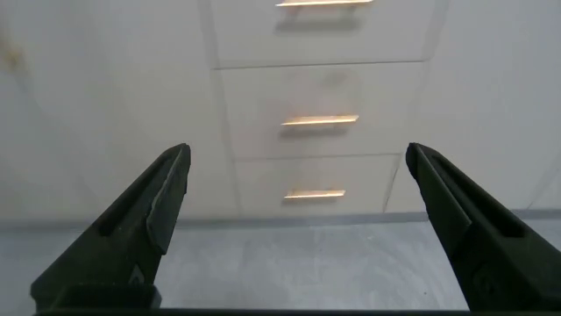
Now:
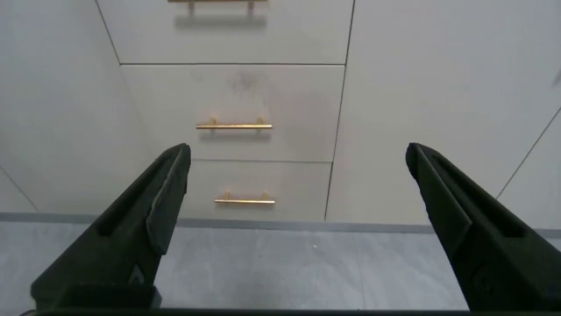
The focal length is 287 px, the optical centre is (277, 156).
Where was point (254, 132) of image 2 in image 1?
[332, 127]
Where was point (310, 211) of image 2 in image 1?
[369, 204]
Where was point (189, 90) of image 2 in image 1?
[280, 90]
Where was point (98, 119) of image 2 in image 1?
[186, 122]
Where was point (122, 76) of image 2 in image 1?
[219, 79]
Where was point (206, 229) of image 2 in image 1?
[270, 226]
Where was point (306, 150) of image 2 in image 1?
[377, 143]
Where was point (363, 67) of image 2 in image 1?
[441, 63]
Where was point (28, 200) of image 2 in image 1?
[96, 207]
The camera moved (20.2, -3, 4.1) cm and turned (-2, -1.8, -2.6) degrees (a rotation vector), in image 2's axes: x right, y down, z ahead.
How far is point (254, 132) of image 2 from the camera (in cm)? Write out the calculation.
Match in image 1: (332, 127)
Lens distortion: small
Without the rotation = (332, 127) rotated by (2, 1.8, 2.6) degrees = (343, 119)
Parallax in x = 343 − 254 = 89 px
Pixels from centre = 343 − 277 = 66 px
Depth = (focal length × move right − pixels from centre × move ahead) / parallax = (287 × 20.2 − 66 × 4.1) / 89 = (5797.4 − 270.6) / 89 = 5526.8 / 89 = 62.1 cm
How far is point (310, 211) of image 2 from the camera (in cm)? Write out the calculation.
Match in image 1: (369, 204)
Lens distortion: small
Without the rotation = (369, 204) rotated by (2, 1.8, 2.6) degrees = (376, 199)
Parallax in x = 376 − 310 = 66 px
Pixels from centre = 376 − 277 = 99 px
Depth = (focal length × move right − pixels from centre × move ahead) / parallax = (287 × 20.2 − 99 × 4.1) / 66 = (5797.4 − 405.9) / 66 = 5391.5 / 66 = 81.7 cm
